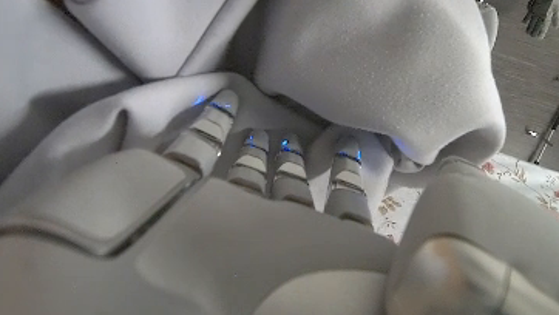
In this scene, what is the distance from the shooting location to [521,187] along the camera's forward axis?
2.790 ft

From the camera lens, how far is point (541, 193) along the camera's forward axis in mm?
833

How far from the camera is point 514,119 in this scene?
166.4 centimetres

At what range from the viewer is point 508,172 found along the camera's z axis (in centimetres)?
89.3

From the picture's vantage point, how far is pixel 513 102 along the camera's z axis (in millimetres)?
1628

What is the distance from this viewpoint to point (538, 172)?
898 mm

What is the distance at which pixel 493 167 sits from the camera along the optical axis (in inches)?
35.49

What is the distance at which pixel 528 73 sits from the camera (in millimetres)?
1540
